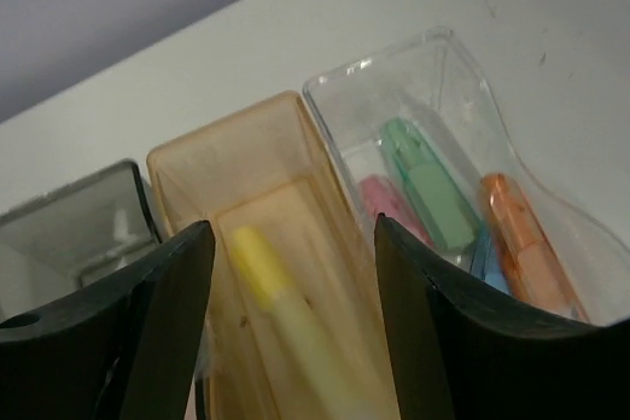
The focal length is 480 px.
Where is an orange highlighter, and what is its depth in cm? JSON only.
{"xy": [534, 273], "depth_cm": 20.5}
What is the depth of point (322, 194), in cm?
26.9
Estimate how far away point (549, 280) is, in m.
0.204
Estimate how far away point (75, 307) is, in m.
0.082
